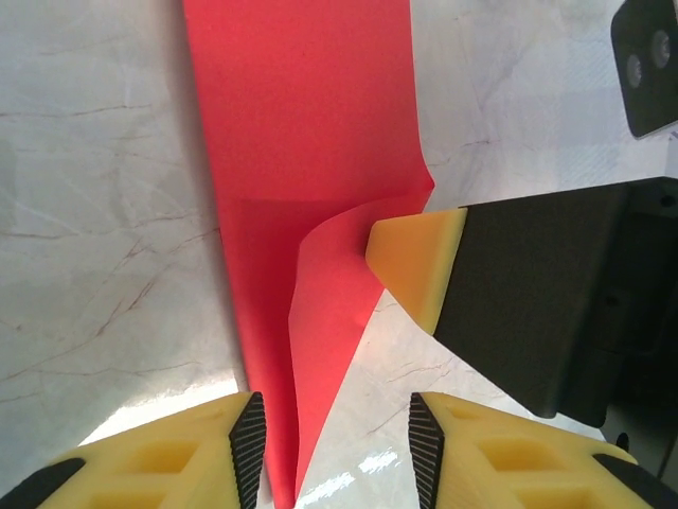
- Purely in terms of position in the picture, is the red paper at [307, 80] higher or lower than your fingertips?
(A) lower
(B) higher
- (B)
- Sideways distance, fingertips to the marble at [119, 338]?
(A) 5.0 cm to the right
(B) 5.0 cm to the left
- (B)
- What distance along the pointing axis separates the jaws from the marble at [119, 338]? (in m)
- 0.010 m.
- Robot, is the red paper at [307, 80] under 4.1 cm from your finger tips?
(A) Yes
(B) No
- (B)
